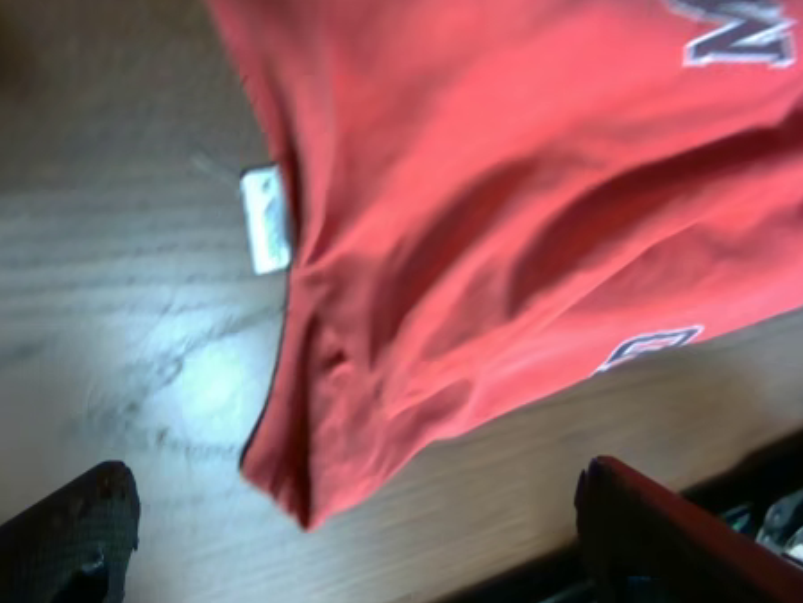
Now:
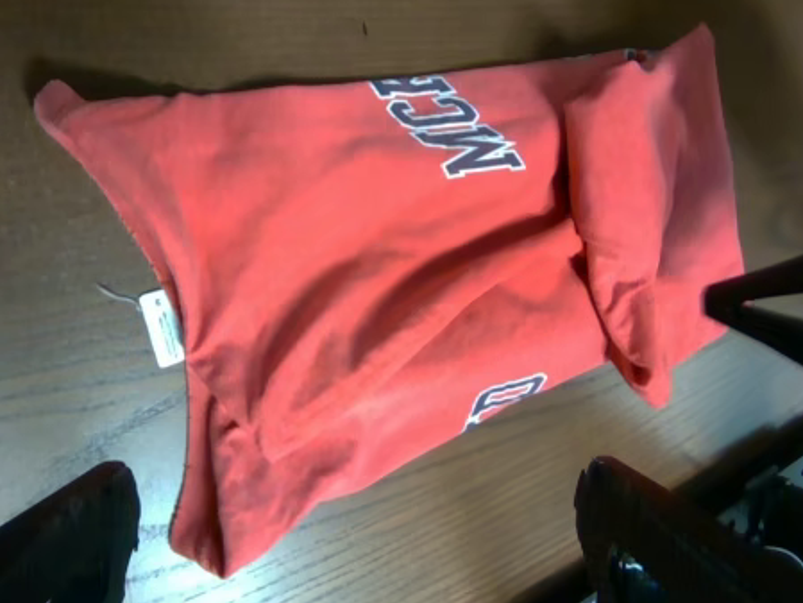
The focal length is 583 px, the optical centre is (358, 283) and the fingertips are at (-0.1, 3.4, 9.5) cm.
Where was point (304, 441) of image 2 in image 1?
[429, 394]
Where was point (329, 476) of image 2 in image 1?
[436, 423]
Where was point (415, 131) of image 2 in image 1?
out of view
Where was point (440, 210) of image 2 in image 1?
[657, 108]
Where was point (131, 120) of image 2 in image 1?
out of view
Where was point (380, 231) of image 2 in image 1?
[570, 125]
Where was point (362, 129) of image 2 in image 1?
out of view
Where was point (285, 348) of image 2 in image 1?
[428, 277]
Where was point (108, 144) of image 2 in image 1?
out of view
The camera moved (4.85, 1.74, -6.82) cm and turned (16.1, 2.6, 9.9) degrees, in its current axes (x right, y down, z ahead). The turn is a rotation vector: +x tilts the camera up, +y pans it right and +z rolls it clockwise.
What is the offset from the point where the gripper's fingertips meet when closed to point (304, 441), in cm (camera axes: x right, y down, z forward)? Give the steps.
Same point in image 1: (429, 394)
Lens distortion: small
Corrected for the turn = (429, 394) rotated by (-16.1, -2.6, -9.9) degrees = (443, 563)
Disparity in x = 443 − 304 = 139 px
Pixels from centre = 443 − 358 = 85 px
Depth = (focal length × move right − pixels from centre × move ahead) ÷ disparity = (583 × 4.85 − 85 × (-6.82)) ÷ 139 = (2827.55 − (-579.7)) ÷ 139 = 3407.25 ÷ 139 = 24.5 cm
Right of the camera = (x − centre x) × depth ÷ focal length = (304 − 358) × 24.5 ÷ 583 = -2.3 cm
Down from the camera = (y − centre y) × depth ÷ focal length = (441 − 283) × 24.5 ÷ 583 = 6.6 cm
From the fingertips = (right, down, depth) − fingertips = (-2.3, 6.6, 24.5) − (-0.1, 3.4, 9.5) = (-2.2, 3.2, 15.0) cm
If I closed now, would that point be between the fingertips? no
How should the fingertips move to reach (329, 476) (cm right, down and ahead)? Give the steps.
Same point in image 1: (436, 423)
Lens distortion: small
Corrected for the turn = (436, 423) rotated by (-16.1, -2.6, -9.9) degrees = (457, 596)
Disparity in x = 457 − 329 = 128 px
Pixels from centre = 457 − 358 = 99 px
Depth = (focal length × move right − pixels from centre × move ahead) ÷ disparity = (583 × 4.85 − 99 × (-6.82)) ÷ 128 = (2827.55 − (-675.18)) ÷ 128 = 3502.73 ÷ 128 = 27.4 cm
Right of the camera = (x − centre x) × depth ÷ focal length = (329 − 358) × 27.4 ÷ 583 = -1.4 cm
Down from the camera = (y − centre y) × depth ÷ focal length = (476 − 283) × 27.4 ÷ 583 = 9.1 cm
From the fingertips = (right, down, depth) − fingertips = (-1.4, 9.1, 27.4) − (-0.1, 3.4, 9.5) = (-1.3, 5.7, 17.9) cm
If I closed now, would that point be between the fingertips? no
